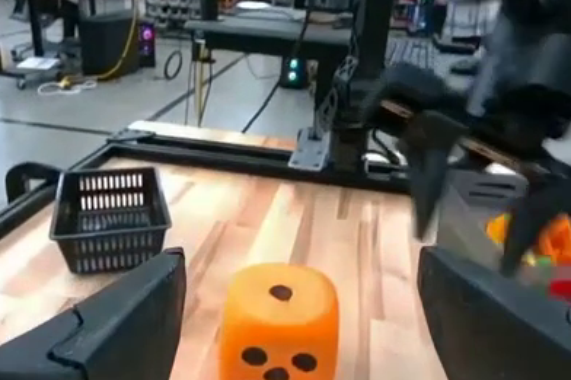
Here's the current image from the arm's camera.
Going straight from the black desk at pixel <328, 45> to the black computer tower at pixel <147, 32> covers 169.1 inches.
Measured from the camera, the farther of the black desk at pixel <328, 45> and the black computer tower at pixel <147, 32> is the black computer tower.
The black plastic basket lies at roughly 22.1 inches from the camera.
